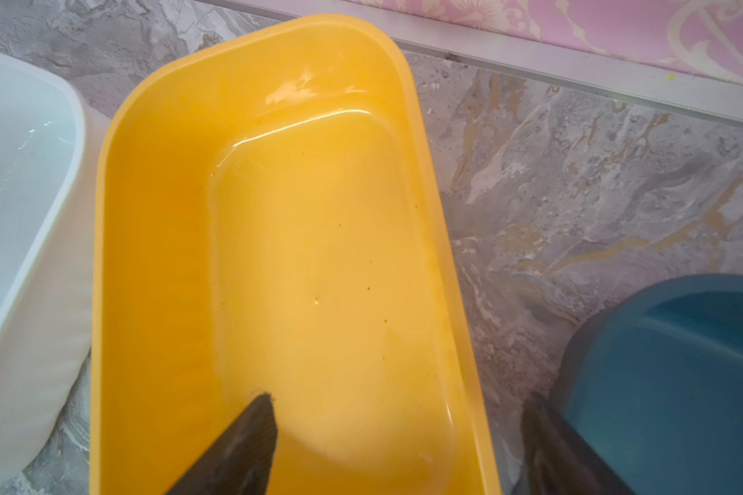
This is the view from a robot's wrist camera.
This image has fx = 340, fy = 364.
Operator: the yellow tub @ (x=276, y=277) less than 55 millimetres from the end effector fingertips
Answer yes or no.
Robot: no
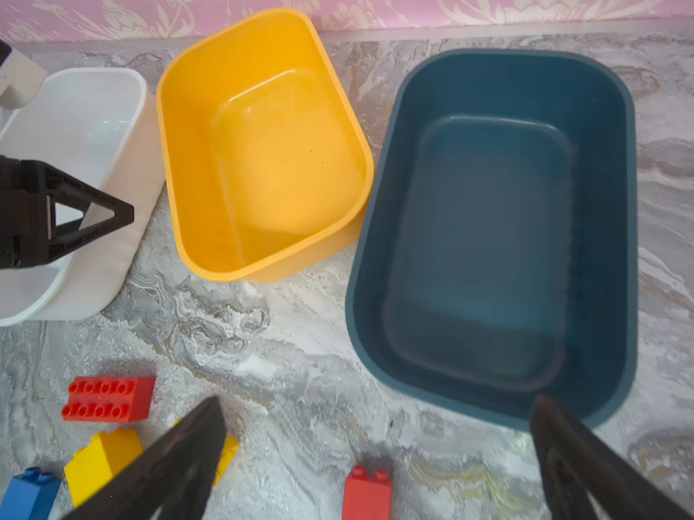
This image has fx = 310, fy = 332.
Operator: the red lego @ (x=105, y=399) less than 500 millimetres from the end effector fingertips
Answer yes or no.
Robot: yes
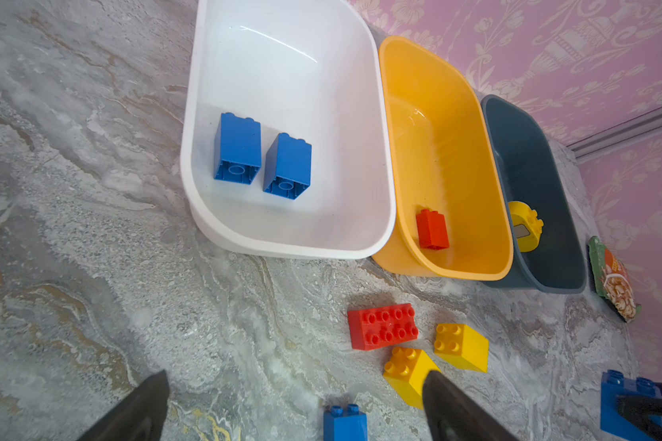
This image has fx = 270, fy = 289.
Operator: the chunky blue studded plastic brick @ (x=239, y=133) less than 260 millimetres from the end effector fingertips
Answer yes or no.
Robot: yes
